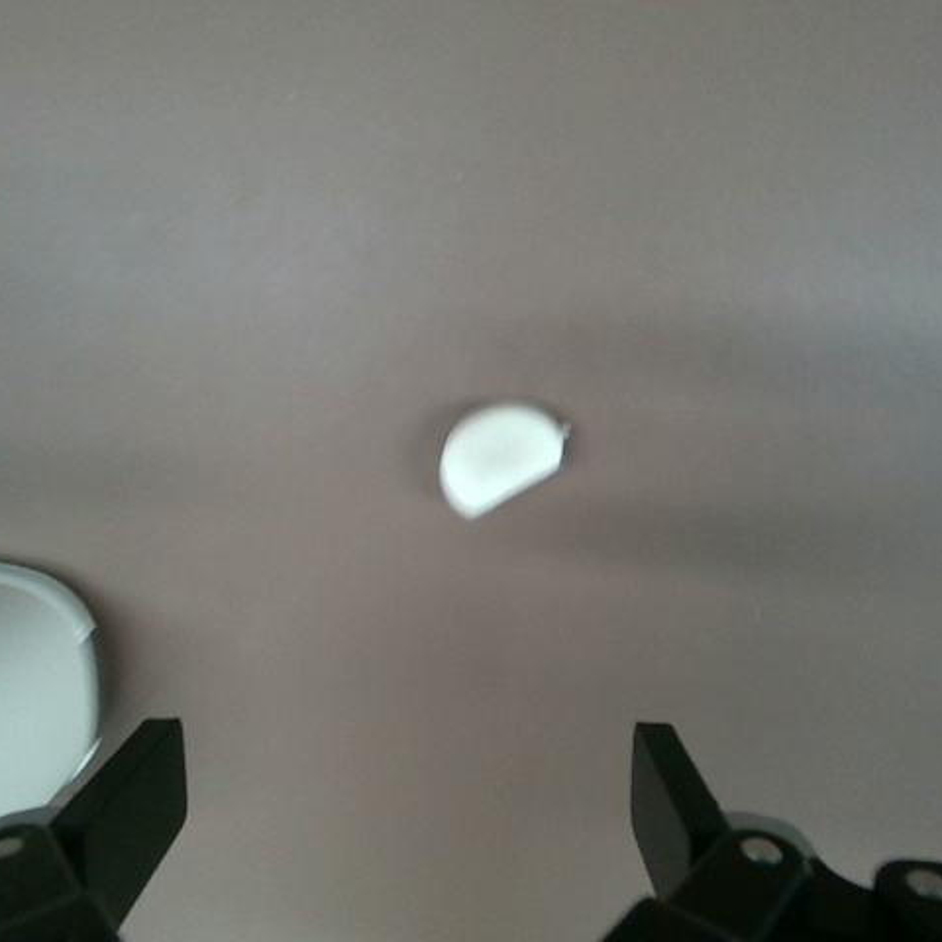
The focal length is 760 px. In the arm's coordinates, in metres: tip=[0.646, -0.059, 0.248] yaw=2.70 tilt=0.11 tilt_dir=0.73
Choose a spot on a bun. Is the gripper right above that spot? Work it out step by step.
Bun: at (505, 454)
Where the gripper would land: (456, 507)
Offset right in the image ≈ 0.025 m
Offset up in the image ≈ 0.033 m
Image right, in the arm's axes = (cos(yaw), sin(yaw)) = (cos(2.70), sin(2.70)) = (-0.904, 0.427)
Image up, in the arm's axes = (-sin(yaw), cos(yaw)) = (-0.427, -0.904)
Move = offset right × image right + offset up × image up = 0.025 × (-0.904, 0.427) + 0.033 × (-0.427, -0.904) = (-0.037, -0.019) m
Goal = tip + move = (0.646, -0.059) + (-0.037, -0.019) = (0.609, -0.078) m
Distance to move = √((-0.037)² + (-0.019)²) = 0.042 m
Lined up (within 0.02 m)? 0.042 ≥ 0.02, so no
